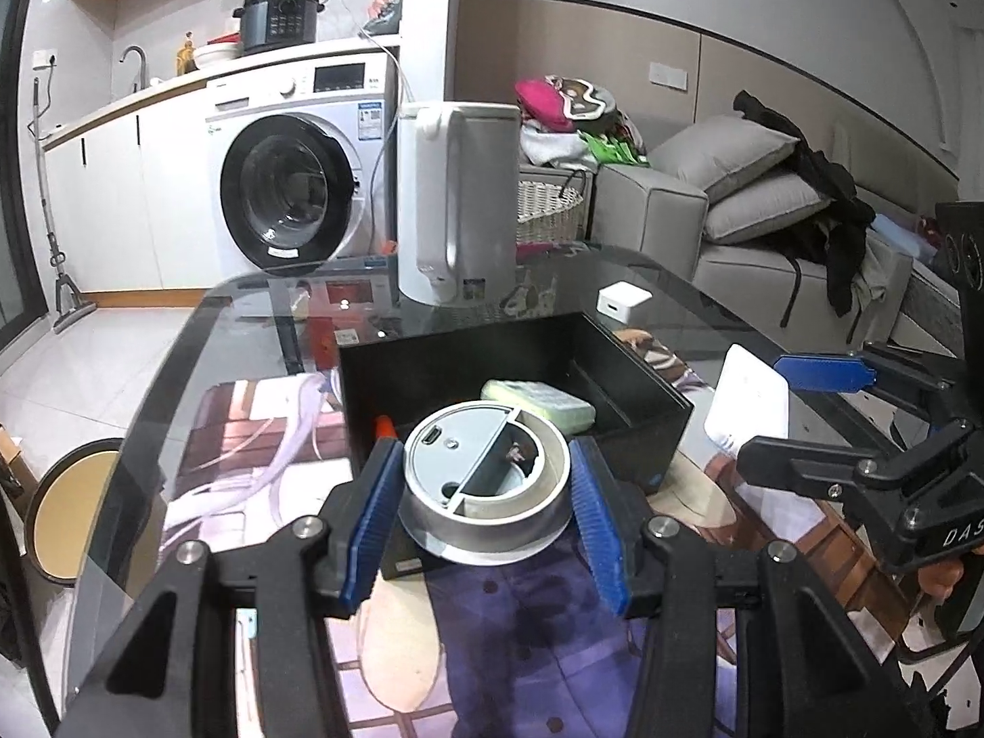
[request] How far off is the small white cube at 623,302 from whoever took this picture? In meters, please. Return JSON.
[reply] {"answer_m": 0.442}
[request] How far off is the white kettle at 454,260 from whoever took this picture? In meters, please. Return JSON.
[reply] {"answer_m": 0.419}
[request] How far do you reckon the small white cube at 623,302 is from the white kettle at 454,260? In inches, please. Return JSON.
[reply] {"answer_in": 7.5}
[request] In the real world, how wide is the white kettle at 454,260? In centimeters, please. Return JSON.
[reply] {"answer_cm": 13.3}
